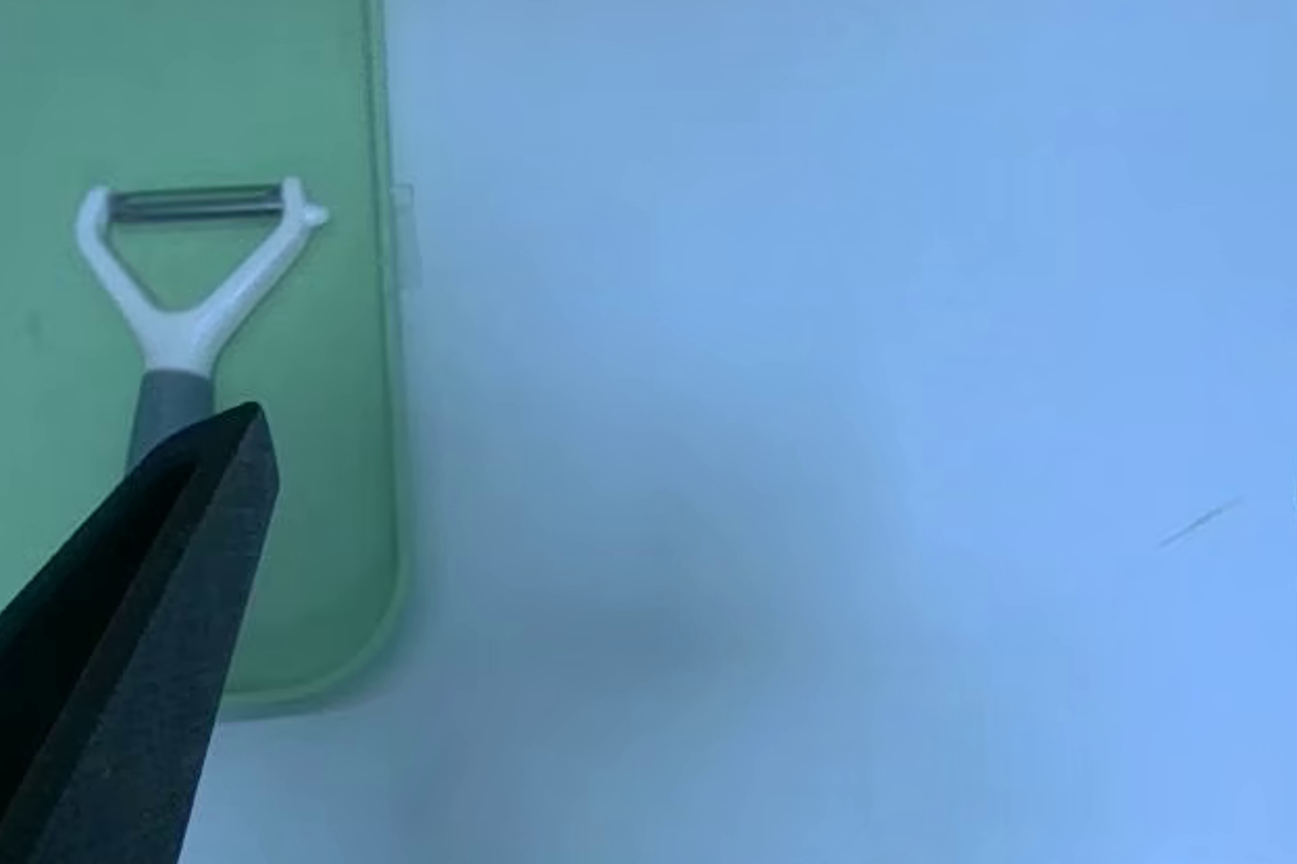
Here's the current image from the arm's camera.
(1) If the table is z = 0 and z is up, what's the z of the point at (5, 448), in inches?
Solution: around 0.0 in
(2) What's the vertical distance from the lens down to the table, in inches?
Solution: around 13.3 in
